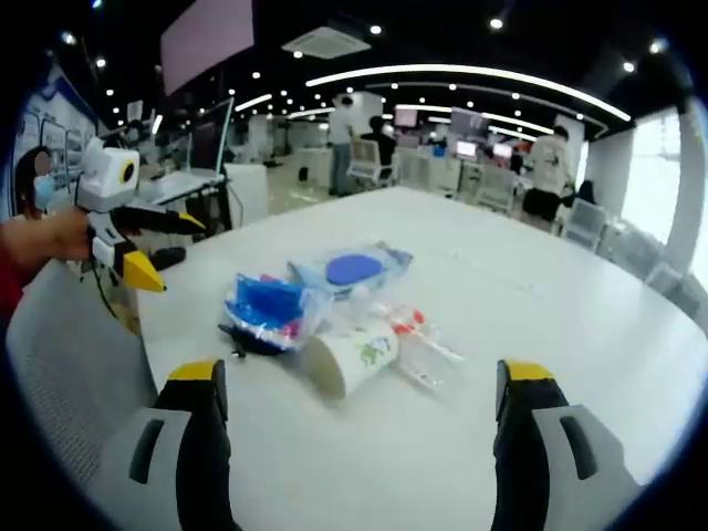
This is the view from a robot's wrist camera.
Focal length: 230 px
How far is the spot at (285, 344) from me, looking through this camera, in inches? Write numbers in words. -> ten inches
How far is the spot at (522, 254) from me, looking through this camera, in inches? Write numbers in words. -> twenty-two inches
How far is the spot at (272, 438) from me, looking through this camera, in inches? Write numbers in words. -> six inches
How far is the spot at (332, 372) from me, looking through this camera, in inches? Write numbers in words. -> eight inches
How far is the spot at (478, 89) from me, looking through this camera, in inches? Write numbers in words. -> one hundred thirty-eight inches
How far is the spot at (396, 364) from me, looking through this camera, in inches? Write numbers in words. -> ten inches
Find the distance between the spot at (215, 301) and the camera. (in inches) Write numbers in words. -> thirteen inches
